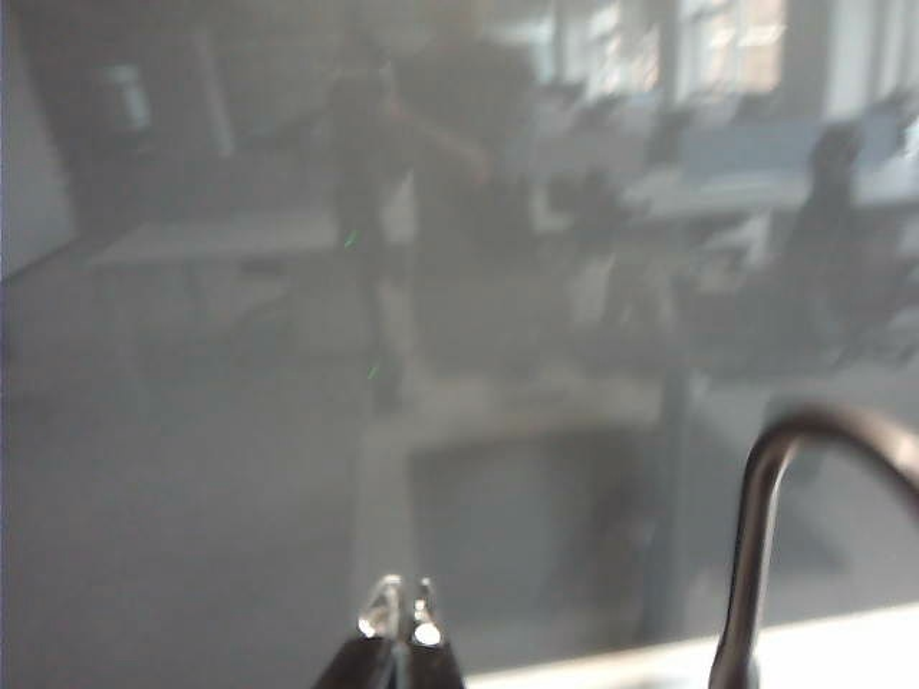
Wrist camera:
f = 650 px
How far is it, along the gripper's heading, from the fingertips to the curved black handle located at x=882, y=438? 19.8 centimeters
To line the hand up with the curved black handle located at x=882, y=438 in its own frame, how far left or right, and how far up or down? 21.0 centimeters to the right and 11.7 centimeters down
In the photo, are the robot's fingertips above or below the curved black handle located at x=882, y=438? below
